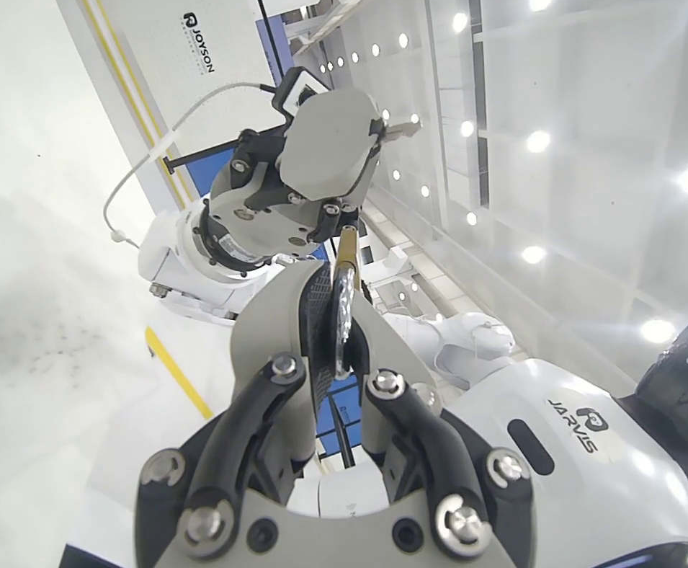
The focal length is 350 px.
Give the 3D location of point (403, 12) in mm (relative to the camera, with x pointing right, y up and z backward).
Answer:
(956, 4342, -5496)

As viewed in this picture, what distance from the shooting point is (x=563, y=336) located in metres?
4.927

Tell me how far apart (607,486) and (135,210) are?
27.61 inches

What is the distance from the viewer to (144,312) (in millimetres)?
464

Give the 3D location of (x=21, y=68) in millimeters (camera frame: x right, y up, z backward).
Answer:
(-349, 233, -350)

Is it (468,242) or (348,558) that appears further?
(468,242)

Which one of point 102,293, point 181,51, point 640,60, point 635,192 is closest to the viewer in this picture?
point 102,293

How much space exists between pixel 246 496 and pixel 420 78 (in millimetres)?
6846

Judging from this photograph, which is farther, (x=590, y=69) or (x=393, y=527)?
(x=590, y=69)

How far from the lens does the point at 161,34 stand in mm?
1921

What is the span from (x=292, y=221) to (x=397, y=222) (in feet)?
26.585

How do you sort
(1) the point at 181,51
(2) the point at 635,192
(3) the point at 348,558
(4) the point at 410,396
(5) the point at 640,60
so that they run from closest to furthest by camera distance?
(3) the point at 348,558 < (4) the point at 410,396 < (1) the point at 181,51 < (5) the point at 640,60 < (2) the point at 635,192

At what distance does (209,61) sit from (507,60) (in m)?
3.680

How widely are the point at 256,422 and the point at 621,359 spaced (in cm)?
532.6

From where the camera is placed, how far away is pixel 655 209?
3.093 metres

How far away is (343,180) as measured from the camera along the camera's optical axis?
17.1cm

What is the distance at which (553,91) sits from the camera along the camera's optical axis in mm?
3637

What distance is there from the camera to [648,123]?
114.22 inches

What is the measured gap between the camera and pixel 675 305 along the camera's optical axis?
10.724 ft

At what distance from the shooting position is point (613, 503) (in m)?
0.319

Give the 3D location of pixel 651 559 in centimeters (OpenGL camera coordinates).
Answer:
(30.3, -27.0, -29.8)

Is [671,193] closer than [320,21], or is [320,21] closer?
[671,193]

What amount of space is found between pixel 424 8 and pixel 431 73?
87.5cm
